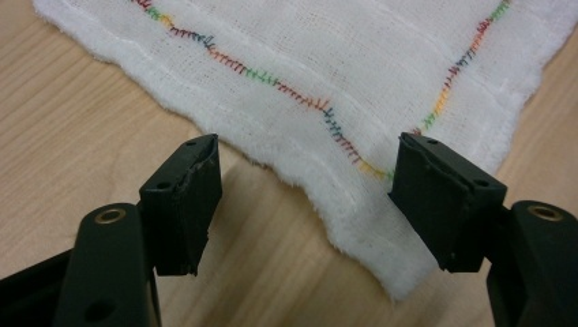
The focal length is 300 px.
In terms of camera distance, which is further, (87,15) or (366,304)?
(87,15)

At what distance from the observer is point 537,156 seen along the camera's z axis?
0.114 metres

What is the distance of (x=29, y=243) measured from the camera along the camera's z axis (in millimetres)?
100

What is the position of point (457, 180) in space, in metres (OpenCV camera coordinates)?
(0.040, 0.004, 0.071)

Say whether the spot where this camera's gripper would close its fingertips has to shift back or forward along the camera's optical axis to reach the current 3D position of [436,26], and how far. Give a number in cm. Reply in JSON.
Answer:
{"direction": "forward", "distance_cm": 2.6}

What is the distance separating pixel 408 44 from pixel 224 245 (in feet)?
0.377

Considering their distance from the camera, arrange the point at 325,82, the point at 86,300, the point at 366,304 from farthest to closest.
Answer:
the point at 325,82, the point at 366,304, the point at 86,300

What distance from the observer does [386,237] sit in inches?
4.04

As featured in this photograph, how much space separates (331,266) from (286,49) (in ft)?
0.298

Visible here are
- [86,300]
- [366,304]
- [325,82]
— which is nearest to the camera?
[86,300]

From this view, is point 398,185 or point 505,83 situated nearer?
point 398,185

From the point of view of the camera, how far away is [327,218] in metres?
0.104

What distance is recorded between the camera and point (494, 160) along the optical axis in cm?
11.3

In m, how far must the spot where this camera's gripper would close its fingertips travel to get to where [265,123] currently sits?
0.020

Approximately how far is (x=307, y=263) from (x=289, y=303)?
14 mm

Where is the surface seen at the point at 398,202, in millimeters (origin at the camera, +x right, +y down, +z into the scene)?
(38, 13, 102)

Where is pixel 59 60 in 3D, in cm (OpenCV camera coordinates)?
(-9.9, -4.4, 12.6)

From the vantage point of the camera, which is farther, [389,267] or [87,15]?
[87,15]

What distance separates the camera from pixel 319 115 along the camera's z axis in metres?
0.118

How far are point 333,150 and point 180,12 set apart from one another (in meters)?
0.096

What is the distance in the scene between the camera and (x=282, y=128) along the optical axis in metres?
0.116

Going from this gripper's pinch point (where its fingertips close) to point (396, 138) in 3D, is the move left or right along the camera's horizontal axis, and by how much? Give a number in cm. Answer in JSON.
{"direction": "right", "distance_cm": 3.7}

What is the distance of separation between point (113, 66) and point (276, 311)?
11.8 cm

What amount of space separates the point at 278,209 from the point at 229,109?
4.5cm

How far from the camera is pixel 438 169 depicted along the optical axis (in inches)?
3.01

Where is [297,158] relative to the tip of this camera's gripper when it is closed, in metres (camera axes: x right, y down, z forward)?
(-0.001, 0.003, 0.004)

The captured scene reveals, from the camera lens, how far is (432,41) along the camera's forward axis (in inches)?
5.20
